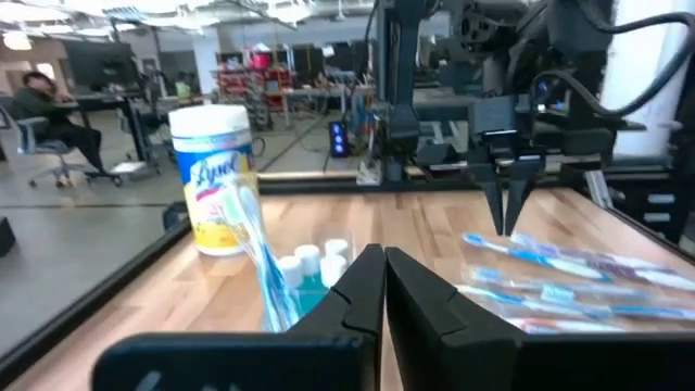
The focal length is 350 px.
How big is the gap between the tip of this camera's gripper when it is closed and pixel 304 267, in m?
0.242

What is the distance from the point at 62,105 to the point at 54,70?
1.482 ft

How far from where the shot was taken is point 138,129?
3.722 metres

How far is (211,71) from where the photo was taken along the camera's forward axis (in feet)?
13.763

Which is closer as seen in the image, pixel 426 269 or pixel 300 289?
pixel 426 269

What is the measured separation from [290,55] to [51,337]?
14.154 feet

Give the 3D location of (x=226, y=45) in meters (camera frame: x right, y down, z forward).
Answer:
(-1.485, -1.837, 4.180)

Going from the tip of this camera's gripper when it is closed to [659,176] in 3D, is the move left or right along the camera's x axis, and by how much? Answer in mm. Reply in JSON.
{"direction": "right", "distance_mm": 612}

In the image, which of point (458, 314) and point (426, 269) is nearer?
point (458, 314)

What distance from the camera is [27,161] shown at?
11.631 feet

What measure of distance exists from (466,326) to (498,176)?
12.38 inches

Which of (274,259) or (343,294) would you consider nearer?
(343,294)

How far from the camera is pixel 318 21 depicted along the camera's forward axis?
418.5 cm

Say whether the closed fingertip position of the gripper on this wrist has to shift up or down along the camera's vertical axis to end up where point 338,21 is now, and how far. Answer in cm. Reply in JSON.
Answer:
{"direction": "up", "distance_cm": 214.0}

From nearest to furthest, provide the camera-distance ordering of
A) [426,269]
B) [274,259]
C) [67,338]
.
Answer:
[426,269]
[274,259]
[67,338]

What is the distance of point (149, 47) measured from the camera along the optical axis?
3.991m

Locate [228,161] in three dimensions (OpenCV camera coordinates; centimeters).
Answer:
(-16.9, -5.2, 48.6)

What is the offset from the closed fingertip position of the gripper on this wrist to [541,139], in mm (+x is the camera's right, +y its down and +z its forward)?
(170, -75, 221)

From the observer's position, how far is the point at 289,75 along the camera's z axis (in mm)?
4264

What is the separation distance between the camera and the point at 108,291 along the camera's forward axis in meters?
0.398

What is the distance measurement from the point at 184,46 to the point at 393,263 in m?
4.803

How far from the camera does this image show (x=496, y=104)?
1.109 feet

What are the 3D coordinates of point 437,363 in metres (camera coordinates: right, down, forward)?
(0.015, 0.029, 0.061)

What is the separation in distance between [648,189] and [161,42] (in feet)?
15.373

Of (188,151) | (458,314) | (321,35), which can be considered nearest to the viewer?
(458,314)

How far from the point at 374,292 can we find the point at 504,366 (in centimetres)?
3.7

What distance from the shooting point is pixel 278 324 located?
11.45 inches
